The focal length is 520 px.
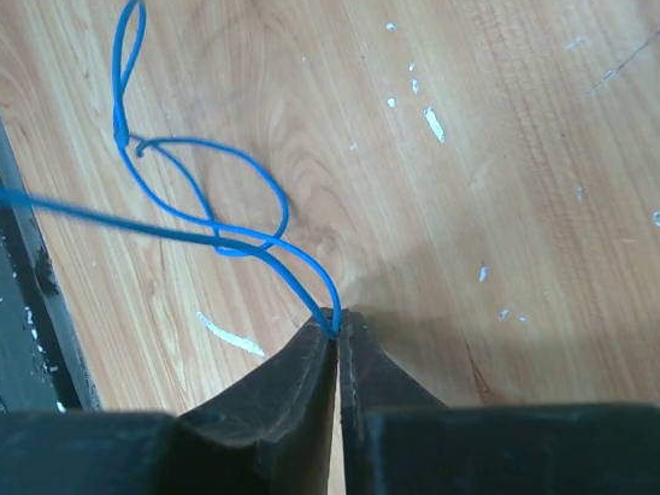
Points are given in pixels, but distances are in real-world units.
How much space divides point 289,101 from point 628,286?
0.101m

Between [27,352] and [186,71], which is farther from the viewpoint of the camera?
[27,352]

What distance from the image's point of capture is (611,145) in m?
0.103

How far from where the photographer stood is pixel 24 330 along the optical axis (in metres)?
0.288

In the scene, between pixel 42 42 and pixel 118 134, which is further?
pixel 42 42

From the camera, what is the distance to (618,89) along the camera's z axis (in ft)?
0.330

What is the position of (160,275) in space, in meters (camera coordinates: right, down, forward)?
(-0.066, 0.011, 0.206)

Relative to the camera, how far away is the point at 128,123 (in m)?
0.201

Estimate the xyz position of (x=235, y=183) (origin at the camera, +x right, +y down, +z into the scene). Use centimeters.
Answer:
(-3.0, -2.1, 17.1)

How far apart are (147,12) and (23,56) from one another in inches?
3.58

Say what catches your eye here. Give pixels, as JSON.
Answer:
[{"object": "thin blue wire", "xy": [174, 145]}]

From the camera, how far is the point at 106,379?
0.817 feet

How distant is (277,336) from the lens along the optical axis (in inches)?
6.82

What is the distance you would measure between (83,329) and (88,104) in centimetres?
10.6

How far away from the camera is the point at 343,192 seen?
5.75 inches

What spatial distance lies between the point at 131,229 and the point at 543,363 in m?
0.163

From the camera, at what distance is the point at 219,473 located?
0.046 m
